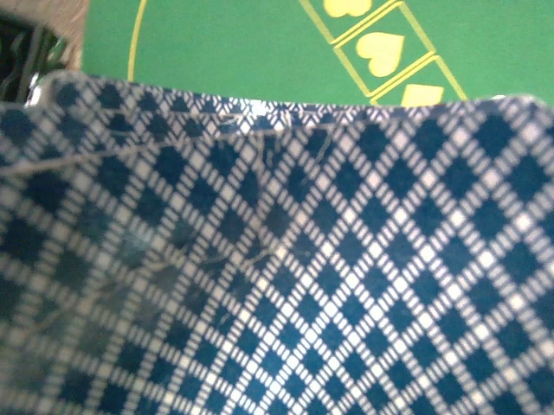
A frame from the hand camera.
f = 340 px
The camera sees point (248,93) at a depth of 0.24 metres.
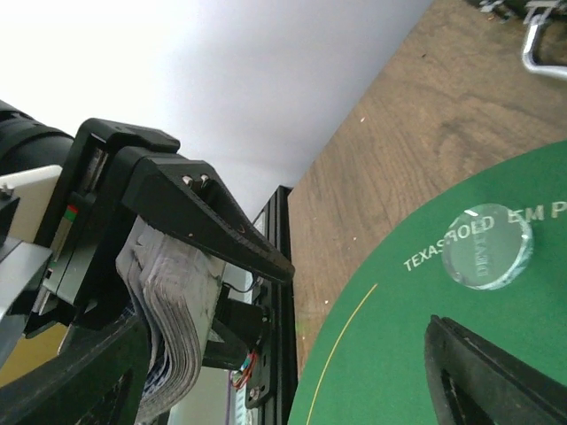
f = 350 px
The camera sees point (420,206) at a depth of 0.32 metres.
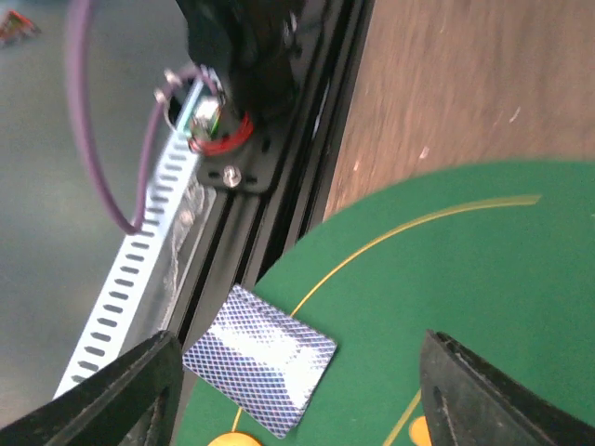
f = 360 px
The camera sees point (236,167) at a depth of 0.31 metres.
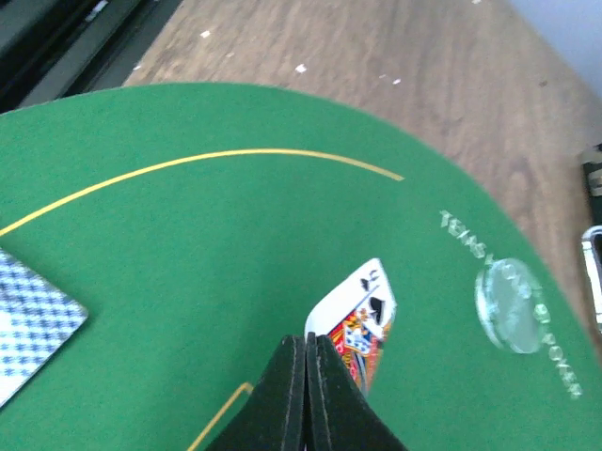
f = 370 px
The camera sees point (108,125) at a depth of 0.14 metres.
